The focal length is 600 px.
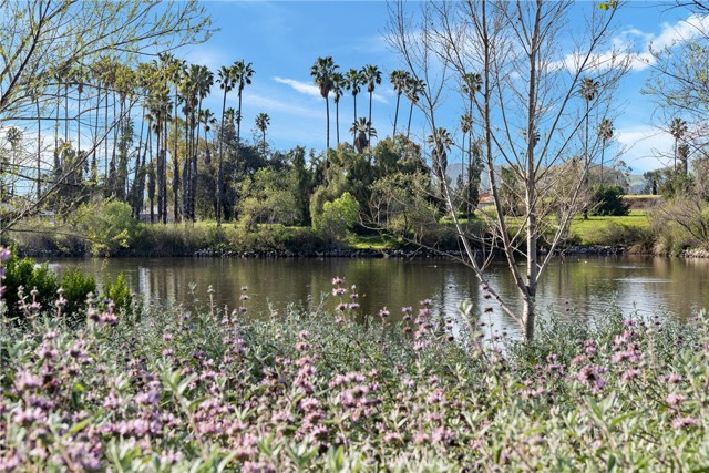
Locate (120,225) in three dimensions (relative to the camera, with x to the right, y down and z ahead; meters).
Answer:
(-21.06, -1.00, 54.28)

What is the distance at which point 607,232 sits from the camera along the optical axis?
6069cm

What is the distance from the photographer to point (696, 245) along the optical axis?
52719 mm

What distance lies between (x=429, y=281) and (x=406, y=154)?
24.7 meters

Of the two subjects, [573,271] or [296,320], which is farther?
[573,271]

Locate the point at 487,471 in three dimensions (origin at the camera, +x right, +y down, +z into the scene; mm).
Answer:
(525, 924, 2377)

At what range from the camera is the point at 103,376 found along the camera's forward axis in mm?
3434

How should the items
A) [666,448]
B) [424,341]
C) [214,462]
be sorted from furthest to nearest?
1. [424,341]
2. [666,448]
3. [214,462]

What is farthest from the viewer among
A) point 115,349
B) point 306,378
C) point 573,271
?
point 573,271

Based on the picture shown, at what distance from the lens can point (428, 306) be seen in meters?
6.64

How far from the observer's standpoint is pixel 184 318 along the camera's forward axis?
6242 mm

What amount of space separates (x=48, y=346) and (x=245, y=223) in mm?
56975

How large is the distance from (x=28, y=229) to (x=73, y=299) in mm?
4733

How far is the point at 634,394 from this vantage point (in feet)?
14.6

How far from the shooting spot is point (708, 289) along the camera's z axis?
27.7 m

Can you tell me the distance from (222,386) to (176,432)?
657 mm

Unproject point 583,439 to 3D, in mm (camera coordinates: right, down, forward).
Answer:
(1098, 973, 2898)

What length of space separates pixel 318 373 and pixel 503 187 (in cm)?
649

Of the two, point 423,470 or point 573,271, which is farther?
point 573,271

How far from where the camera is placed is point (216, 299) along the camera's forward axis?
988 inches

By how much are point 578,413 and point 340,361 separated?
2.71 metres

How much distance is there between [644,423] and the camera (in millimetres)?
3461

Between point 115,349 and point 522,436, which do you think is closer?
point 522,436
